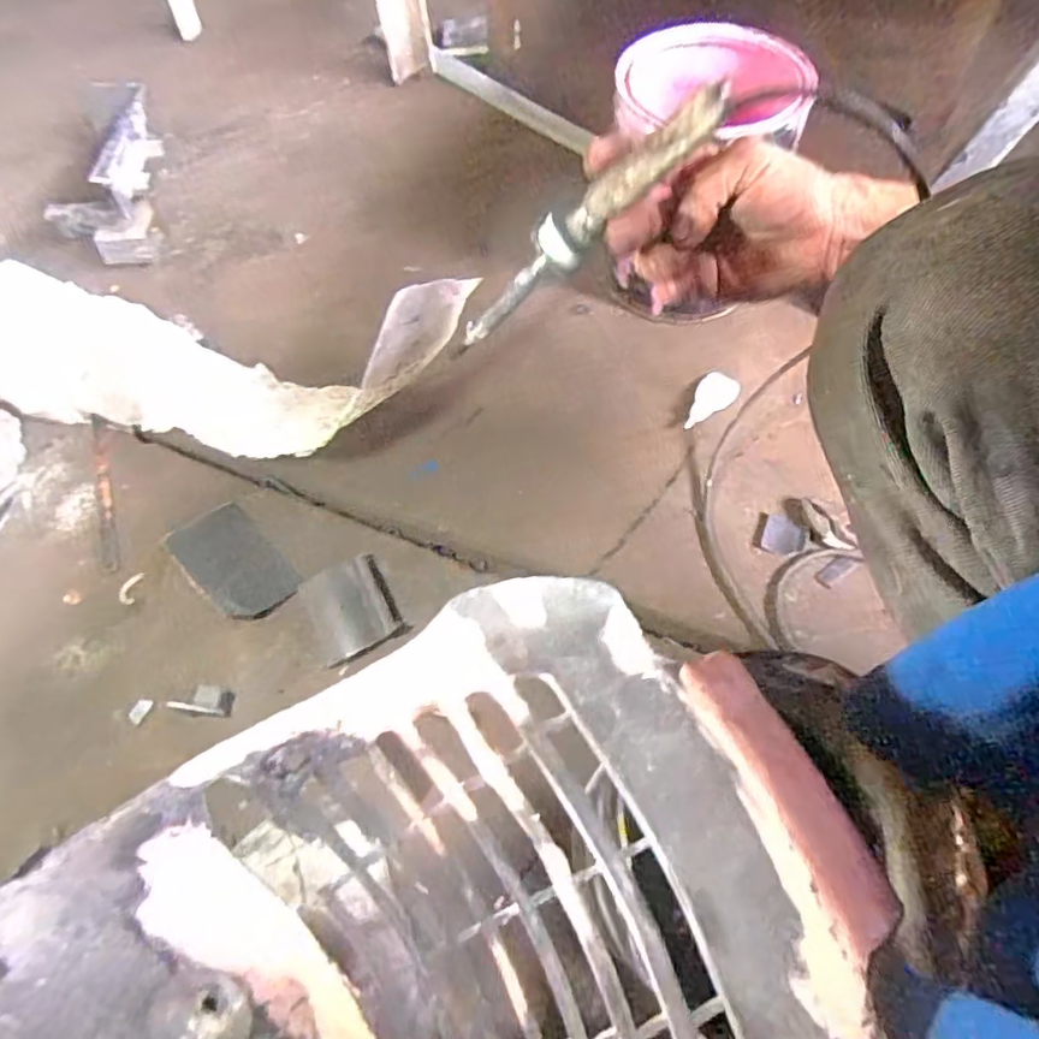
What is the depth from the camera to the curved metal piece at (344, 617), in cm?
55.7
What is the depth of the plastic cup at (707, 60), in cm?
57.6
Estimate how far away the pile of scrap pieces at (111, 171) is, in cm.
78.2
